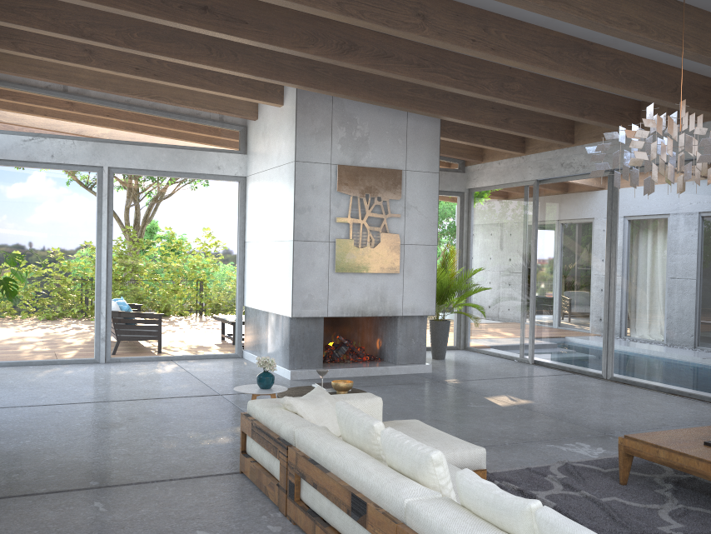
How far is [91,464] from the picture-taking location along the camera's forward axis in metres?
5.28

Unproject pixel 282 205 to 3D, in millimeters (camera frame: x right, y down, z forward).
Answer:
(-927, -784, 9430)

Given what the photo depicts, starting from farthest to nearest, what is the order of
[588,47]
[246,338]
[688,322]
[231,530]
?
[246,338] > [688,322] > [588,47] > [231,530]

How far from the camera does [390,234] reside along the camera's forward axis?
31.4 feet

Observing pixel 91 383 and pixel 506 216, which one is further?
pixel 506 216

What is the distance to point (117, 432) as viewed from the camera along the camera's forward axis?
623 cm

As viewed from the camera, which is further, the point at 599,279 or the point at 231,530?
the point at 599,279

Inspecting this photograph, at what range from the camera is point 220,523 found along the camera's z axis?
4.16 metres

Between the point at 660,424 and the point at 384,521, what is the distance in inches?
187

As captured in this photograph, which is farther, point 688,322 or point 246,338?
point 246,338

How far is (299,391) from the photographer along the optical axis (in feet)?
19.4

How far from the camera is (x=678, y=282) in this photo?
8.61m

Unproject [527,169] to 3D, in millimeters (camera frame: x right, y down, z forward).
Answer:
(2572, -1456, 11017)

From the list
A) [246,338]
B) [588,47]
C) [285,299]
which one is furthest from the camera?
[246,338]

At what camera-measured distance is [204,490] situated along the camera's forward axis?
475 cm

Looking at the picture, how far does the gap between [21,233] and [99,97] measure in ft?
6.90

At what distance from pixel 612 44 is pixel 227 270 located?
243 inches

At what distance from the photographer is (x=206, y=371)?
376 inches

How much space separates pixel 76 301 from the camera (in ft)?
33.0

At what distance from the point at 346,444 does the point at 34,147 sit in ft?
25.0

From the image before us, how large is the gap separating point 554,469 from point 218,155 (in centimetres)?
712

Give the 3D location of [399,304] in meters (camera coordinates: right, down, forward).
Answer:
(0.57, 0.49, 9.67)

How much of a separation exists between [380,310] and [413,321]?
0.61m
